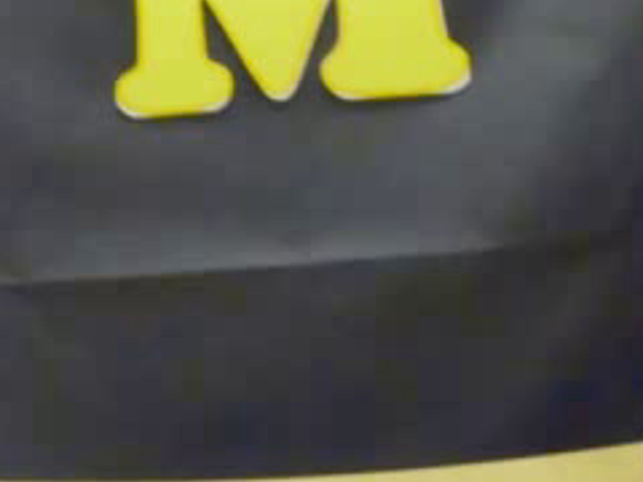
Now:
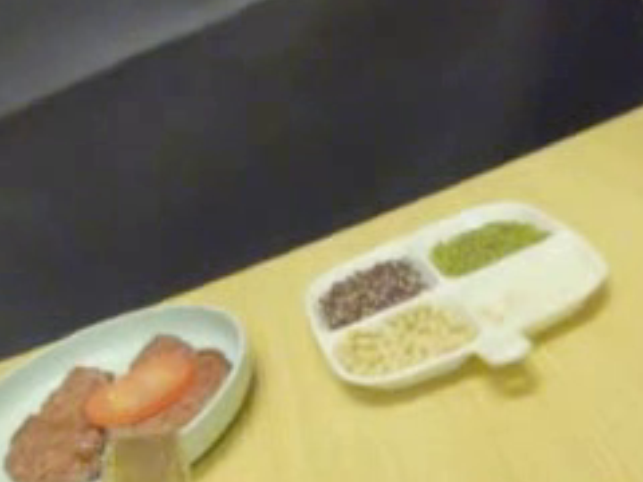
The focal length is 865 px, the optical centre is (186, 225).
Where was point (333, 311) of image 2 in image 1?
out of view
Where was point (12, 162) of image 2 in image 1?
[83, 317]
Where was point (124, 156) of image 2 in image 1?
[180, 344]
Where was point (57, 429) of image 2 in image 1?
out of view
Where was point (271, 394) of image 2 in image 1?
out of view
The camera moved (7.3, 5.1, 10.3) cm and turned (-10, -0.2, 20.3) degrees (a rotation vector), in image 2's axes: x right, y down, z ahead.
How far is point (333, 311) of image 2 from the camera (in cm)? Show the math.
Match in image 1: out of view, so can't triangulate
Depth by eye ≈ 51.3 cm
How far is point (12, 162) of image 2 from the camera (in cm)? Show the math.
Match in image 1: (83, 317)
Lens distortion: too large to triangulate
Depth by eye ≈ 76.3 cm
